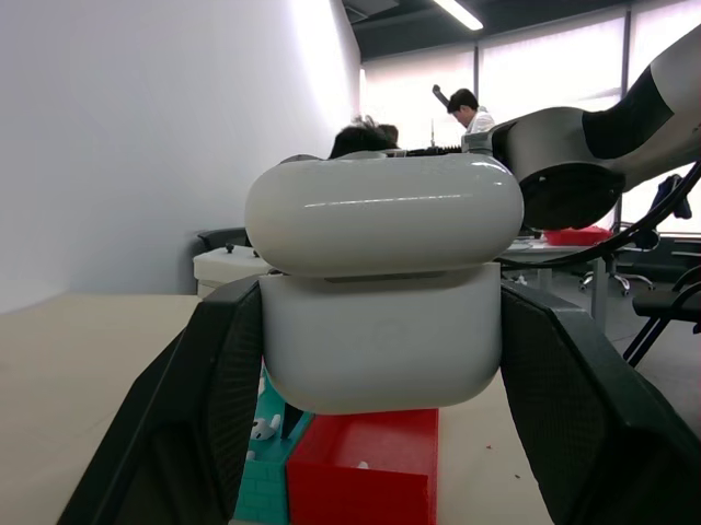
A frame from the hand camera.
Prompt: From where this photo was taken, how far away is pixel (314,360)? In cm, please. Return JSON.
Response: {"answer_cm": 9}

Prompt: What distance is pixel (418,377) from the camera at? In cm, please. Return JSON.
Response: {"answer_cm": 9}

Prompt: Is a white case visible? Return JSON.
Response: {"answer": true}

